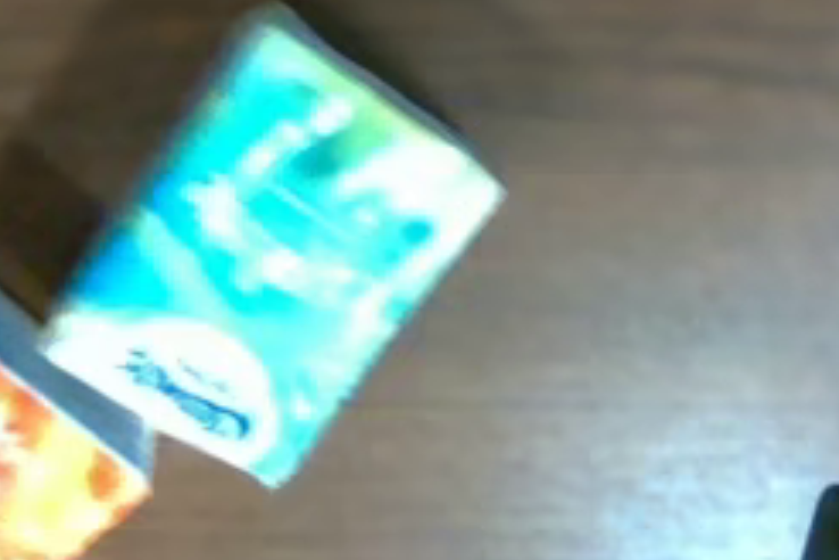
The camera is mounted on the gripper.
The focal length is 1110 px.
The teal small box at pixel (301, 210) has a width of 0.074 metres.
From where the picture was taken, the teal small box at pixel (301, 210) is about 0.194 metres away.
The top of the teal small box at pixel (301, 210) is 0.027 metres above the table.
